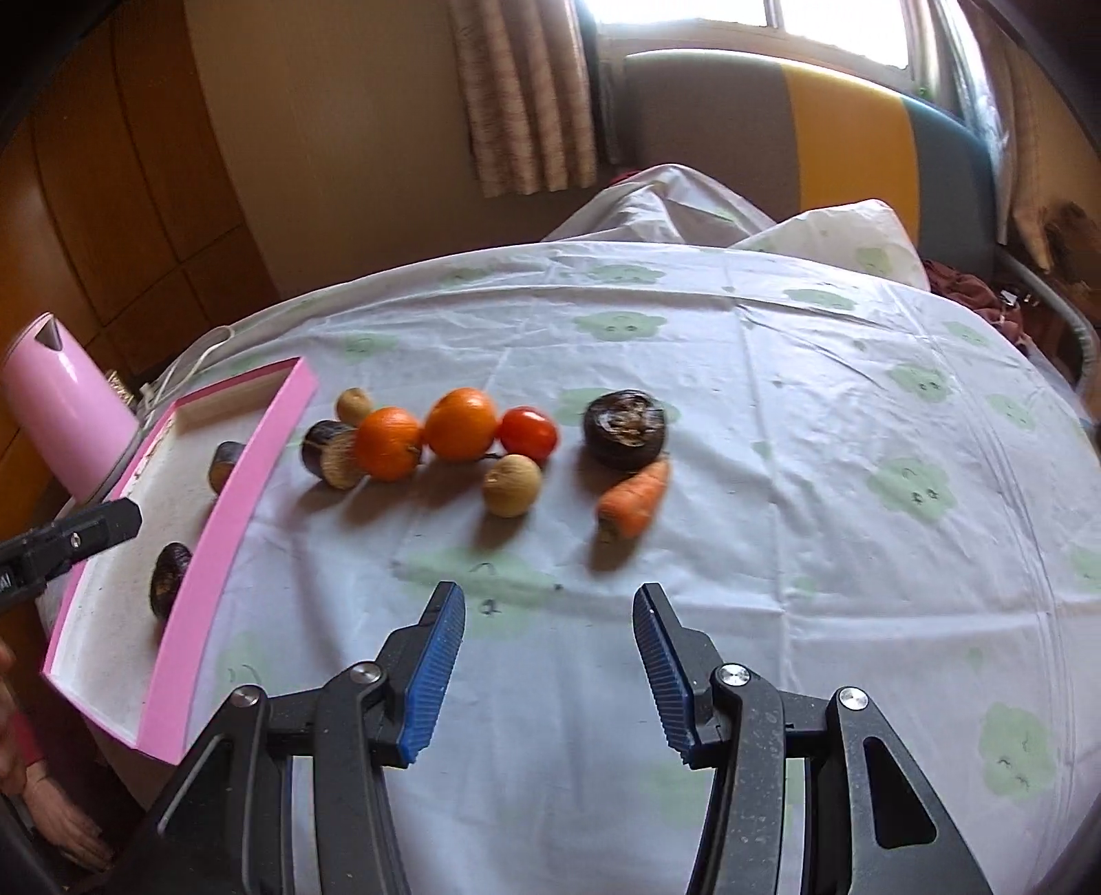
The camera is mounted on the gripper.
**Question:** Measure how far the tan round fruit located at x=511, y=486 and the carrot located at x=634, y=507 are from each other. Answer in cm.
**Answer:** About 5.2 cm

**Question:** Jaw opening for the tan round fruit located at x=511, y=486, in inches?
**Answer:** About 1.0 in

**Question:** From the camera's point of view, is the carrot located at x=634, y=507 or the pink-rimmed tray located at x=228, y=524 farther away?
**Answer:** The pink-rimmed tray

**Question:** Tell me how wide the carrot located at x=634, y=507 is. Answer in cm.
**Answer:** About 2.0 cm

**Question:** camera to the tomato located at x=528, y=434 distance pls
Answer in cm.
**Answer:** About 20.2 cm

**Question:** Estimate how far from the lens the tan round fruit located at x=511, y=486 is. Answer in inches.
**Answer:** About 7.1 in

